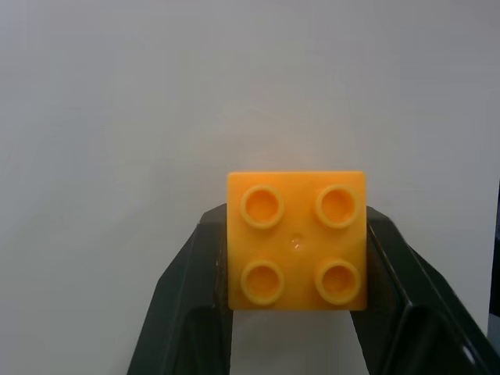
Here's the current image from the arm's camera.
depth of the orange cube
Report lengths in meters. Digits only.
0.074
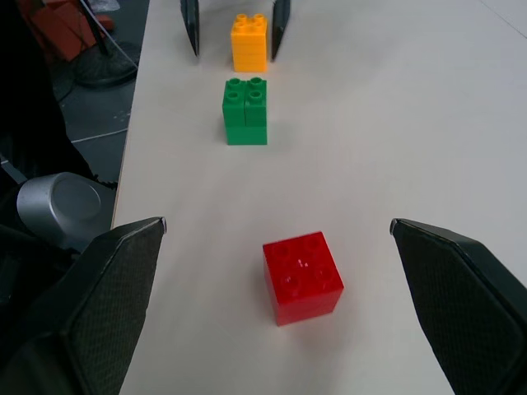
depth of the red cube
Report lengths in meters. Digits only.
0.148
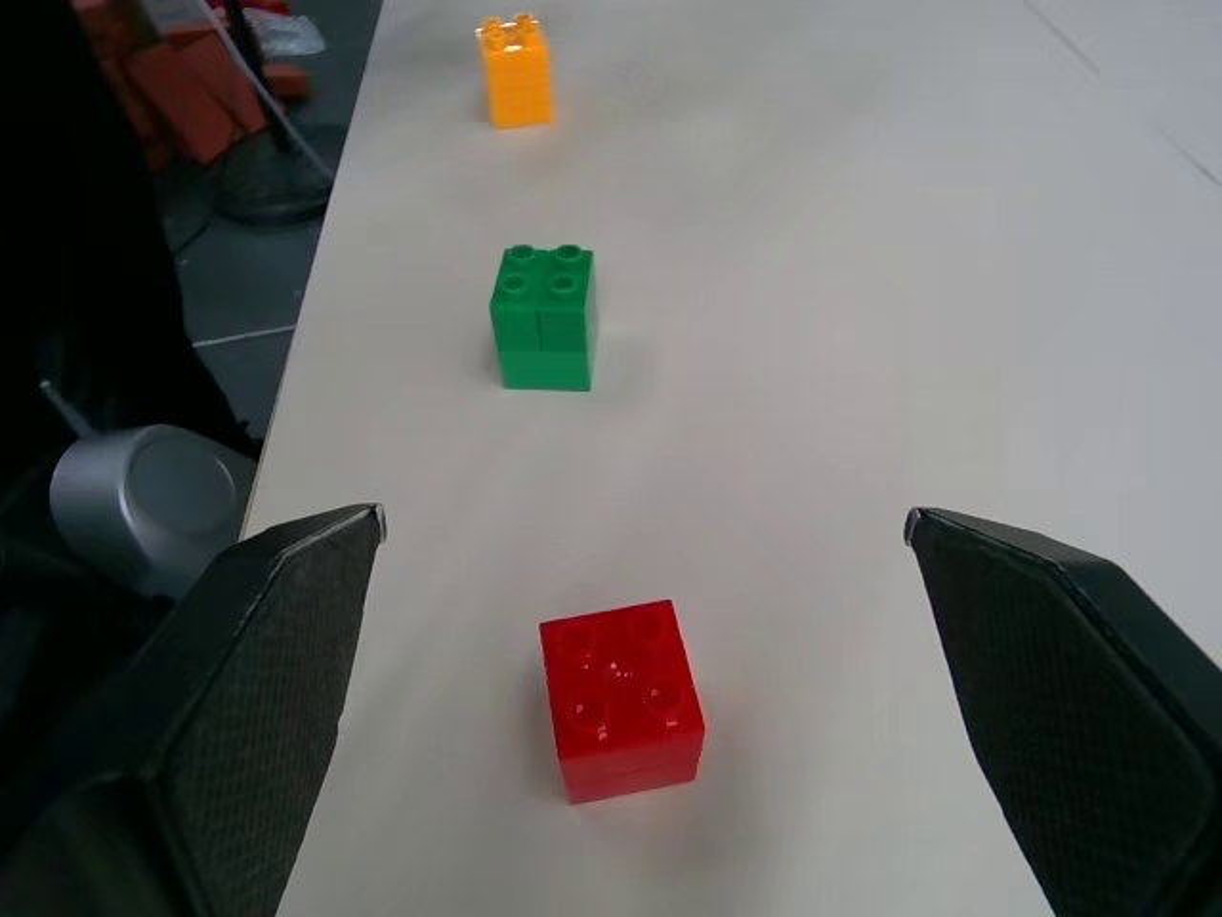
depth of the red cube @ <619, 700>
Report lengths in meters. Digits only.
0.156
